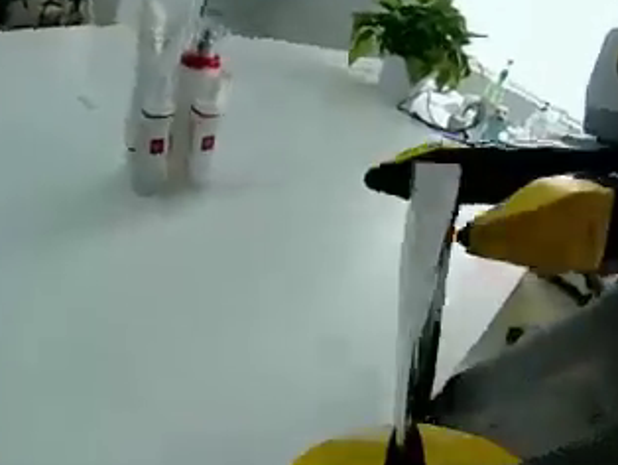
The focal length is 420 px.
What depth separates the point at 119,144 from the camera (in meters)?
0.456

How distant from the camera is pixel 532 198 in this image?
0.111 m

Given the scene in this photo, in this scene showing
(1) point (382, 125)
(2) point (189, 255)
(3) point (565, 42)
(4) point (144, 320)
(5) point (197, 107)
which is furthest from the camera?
(3) point (565, 42)

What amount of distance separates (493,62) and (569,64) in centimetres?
46.6

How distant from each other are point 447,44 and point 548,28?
1.420 m

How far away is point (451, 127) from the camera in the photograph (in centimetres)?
104.5

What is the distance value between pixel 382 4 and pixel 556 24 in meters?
1.482

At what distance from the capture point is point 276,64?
3.454 feet

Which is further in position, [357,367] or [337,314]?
[337,314]

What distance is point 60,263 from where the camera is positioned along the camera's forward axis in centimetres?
28.5

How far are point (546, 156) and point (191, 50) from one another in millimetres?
345

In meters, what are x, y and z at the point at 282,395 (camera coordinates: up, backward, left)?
(-0.104, -0.257, 0.020)

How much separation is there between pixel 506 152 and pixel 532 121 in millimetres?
1392

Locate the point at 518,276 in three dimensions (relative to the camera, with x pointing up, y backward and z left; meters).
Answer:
(-0.057, -0.474, -0.261)

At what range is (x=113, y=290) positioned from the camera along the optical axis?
0.932 feet

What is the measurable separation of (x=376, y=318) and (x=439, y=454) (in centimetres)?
26.4

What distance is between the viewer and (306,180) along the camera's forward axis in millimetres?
524

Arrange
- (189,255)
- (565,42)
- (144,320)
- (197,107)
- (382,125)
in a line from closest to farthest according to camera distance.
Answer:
(144,320)
(189,255)
(197,107)
(382,125)
(565,42)

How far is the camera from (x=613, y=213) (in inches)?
4.27

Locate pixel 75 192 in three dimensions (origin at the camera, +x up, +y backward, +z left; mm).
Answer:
(39, -362, 232)

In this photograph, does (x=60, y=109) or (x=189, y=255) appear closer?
(x=189, y=255)

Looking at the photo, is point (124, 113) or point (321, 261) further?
point (124, 113)

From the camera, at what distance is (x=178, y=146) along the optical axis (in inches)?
16.07
